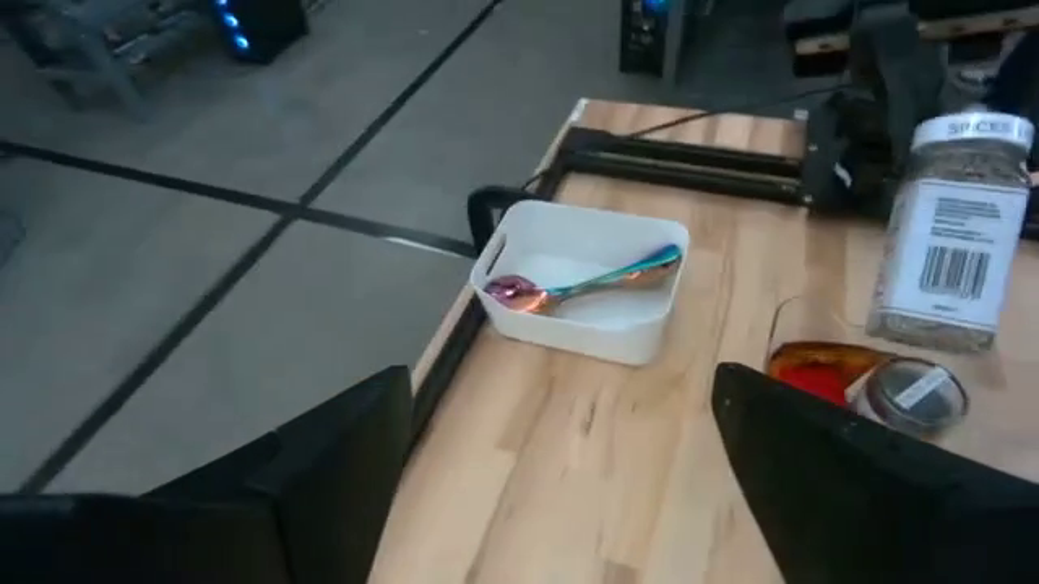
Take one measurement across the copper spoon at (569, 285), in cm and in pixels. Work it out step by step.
Real size ≈ 19.1 cm
Endpoints: (496, 299), (678, 265)
Apparent size = √((678 - 496)² + (299 - 265)²) = 185 px
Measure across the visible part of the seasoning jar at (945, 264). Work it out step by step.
Real size ≈ 10.8 cm
Endpoints: (925, 346), (982, 113)
Apparent size = √((982 - 925)² + (346 - 113)²) = 240 px
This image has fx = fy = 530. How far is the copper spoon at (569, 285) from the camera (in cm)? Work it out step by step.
Distance = focal length × real size / apparent size = 530 × 19.1 / 185 = 54.7 cm
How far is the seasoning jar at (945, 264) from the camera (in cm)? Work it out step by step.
Distance = focal length × real size / apparent size = 530 × 10.8 / 240 = 23.9 cm
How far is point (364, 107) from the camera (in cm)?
272.1
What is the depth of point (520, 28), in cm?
313.5
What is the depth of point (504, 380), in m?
0.537
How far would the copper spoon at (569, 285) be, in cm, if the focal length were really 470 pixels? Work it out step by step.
Distance = focal length × real size / apparent size = 470 × 19.1 / 185 = 48.5 cm
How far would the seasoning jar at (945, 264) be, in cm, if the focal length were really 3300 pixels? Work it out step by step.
Distance = focal length × real size / apparent size = 3300 × 10.8 / 240 = 148.5 cm
